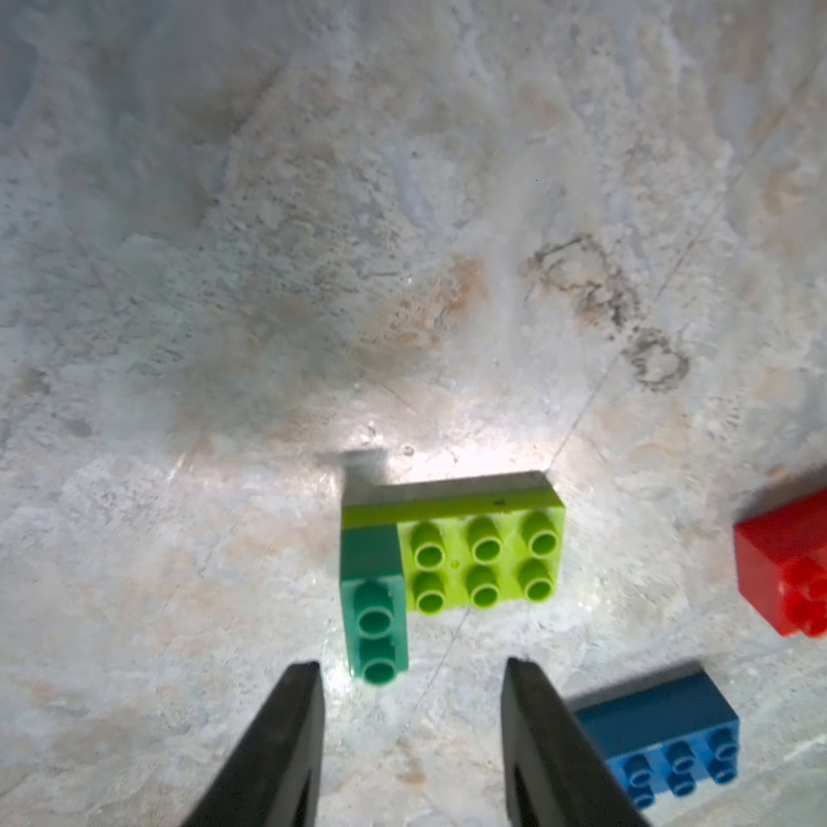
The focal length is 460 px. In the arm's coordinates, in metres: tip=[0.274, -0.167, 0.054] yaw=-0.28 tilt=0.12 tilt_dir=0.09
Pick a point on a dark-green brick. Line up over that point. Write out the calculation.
Dark-green brick: at (373, 615)
Where the gripper would land: (402, 616)
Error right in the picture ≈ -0.006 m
Error up in the picture ≈ 0.000 m
Picture right, in the arm's axes = (cos(yaw), sin(yaw)) = (cos(-0.28), sin(-0.28)) = (0.961, -0.276)
Picture up, in the arm's axes = (-sin(yaw), cos(yaw)) = (0.276, 0.961)
Move = error right * picture right + error up * picture up = -0.006 * (0.961, -0.276) + 0.000 * (0.276, 0.961) = (-0.006, 0.002) m
Target = tip + move = (0.274, -0.167) + (-0.006, 0.002) = (0.268, -0.165) m
Length of the move = sqrt((-0.006)^2 + 0.002^2) = 0.006 m
Lined up before the move (within 0.02 m)? 0.006 < 0.02, so yes
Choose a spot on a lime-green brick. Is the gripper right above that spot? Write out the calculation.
Lime-green brick: at (482, 566)
Where the gripper would land: (402, 616)
Error right in the picture ≈ 0.025 m
Error up in the picture ≈ -0.005 m (measured in the arm's xy plane; from this camera angle, the point appears above the landing spot)
Picture right, in the arm's axes = (cos(yaw), sin(yaw)) = (cos(-0.28), sin(-0.28)) = (0.961, -0.276)
Picture up, in the arm's axes = (-sin(yaw), cos(yaw)) = (0.276, 0.961)
Move = error right * picture right + error up * picture up = 0.025 * (0.961, -0.276) + (-0.005) * (0.276, 0.961) = (0.023, -0.012) m
Target = tip + move = (0.274, -0.167) + (0.023, -0.012) = (0.297, -0.179) m
Length of the move = sqrt(0.023^2 + (-0.012)^2) = 0.026 m
Lined up (within 0.02 m)? 0.026 >= 0.02, so no
